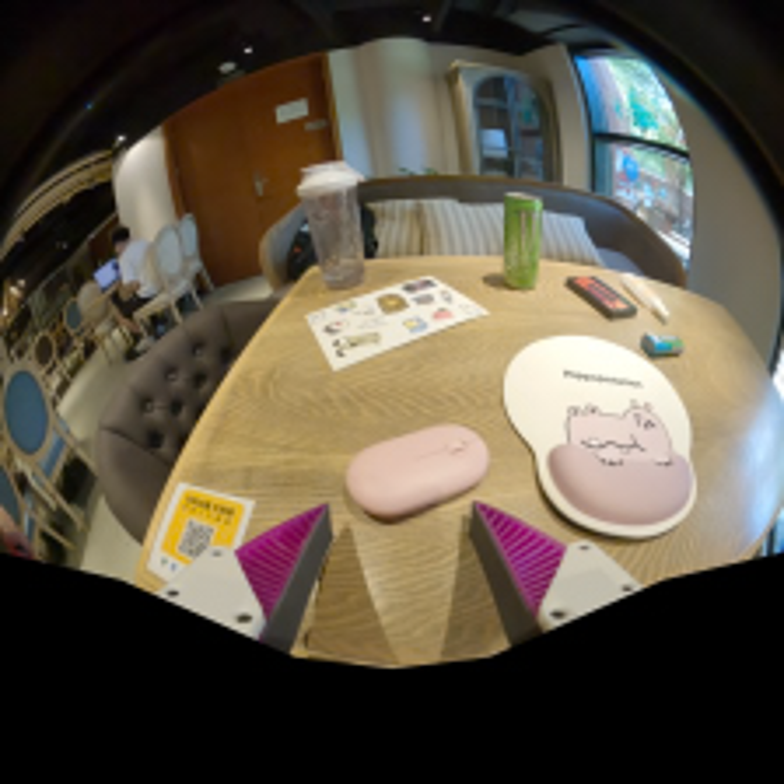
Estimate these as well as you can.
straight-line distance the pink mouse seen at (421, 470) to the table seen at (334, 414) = 111 mm
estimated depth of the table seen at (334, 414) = 286 mm
